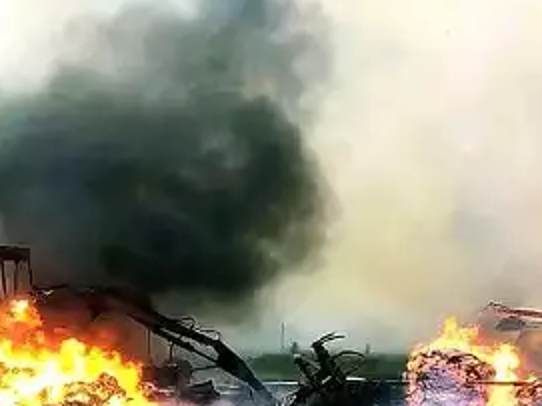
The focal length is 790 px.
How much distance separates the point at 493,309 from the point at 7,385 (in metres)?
16.5

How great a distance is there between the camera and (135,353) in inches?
1306

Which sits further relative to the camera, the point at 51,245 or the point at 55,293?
the point at 51,245

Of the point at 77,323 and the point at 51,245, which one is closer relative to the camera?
the point at 77,323

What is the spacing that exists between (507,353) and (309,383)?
602 centimetres

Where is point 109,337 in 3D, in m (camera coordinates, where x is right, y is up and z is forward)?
(-6.01, -4.98, 28.68)

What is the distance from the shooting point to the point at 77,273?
3639 centimetres

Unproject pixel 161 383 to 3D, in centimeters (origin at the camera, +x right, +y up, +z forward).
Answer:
(-378, -620, 2664)

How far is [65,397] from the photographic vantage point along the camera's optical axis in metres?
22.2

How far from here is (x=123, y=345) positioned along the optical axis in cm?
3166

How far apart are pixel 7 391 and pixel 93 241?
50.4 feet

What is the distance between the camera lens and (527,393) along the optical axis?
21.4m

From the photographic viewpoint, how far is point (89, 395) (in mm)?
22316

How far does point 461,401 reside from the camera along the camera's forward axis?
2229 centimetres

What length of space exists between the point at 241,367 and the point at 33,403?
8.45 m

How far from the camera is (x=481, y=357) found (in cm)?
2416

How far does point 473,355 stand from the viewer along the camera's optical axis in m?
23.3

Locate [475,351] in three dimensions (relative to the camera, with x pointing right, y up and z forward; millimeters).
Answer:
(6181, -4600, 25215)

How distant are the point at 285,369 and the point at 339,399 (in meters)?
27.9

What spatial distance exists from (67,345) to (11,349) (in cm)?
189
